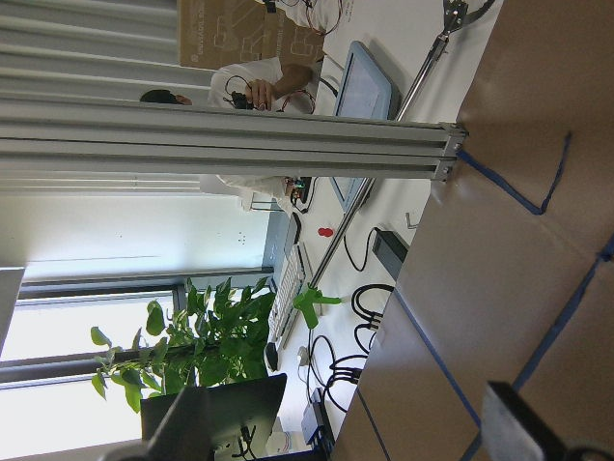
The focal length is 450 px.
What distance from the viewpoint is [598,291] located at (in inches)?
14.78

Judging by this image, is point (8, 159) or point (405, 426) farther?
point (405, 426)

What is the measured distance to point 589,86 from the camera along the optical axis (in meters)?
0.377

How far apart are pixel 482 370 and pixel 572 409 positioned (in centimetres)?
11.7

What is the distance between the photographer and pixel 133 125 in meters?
0.405

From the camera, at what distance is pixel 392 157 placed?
1.646ft

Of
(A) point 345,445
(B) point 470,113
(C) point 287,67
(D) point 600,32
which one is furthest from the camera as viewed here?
(C) point 287,67

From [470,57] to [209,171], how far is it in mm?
409

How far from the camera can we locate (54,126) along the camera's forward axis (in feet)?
1.264

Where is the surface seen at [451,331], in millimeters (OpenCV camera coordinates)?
(180, 125, 560)

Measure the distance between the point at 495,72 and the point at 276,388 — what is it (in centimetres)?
81.7

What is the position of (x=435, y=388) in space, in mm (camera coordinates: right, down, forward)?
(171, 210, 594)

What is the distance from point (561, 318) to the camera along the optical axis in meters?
0.409

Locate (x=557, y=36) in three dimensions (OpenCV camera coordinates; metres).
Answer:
(0.227, -0.176, 0.404)

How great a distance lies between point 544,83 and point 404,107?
30.5 cm

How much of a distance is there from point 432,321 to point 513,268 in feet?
0.530

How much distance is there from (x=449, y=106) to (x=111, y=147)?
1.575 ft

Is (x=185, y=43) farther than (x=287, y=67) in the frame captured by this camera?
Yes

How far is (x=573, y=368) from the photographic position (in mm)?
399

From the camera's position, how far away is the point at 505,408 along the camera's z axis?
0.417 ft

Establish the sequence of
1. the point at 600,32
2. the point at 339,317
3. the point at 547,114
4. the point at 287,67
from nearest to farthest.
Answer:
1. the point at 600,32
2. the point at 547,114
3. the point at 339,317
4. the point at 287,67

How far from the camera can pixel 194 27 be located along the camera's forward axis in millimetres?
2578

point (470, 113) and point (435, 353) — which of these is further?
point (435, 353)
